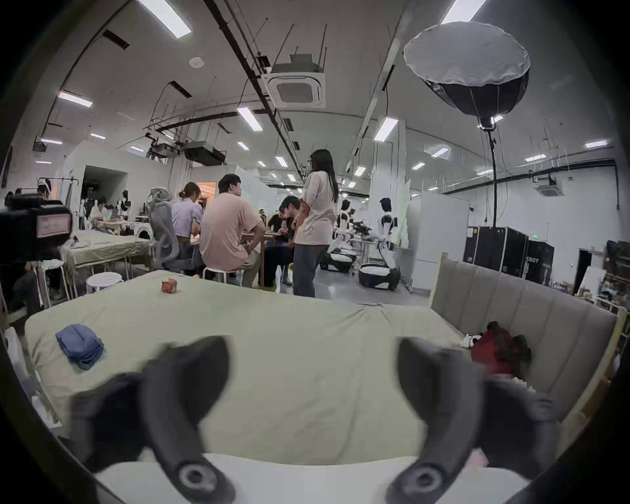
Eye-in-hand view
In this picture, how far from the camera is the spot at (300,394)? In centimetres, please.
Its depth is about 39.9 cm.

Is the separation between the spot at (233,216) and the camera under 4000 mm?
yep

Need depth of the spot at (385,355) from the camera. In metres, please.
0.577 m.

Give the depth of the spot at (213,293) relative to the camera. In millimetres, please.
Roughly 956 mm from the viewpoint.

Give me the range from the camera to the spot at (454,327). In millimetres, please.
It's roughly 721 mm from the lens.

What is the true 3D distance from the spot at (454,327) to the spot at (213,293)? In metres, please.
Best guess: 1.318 m.

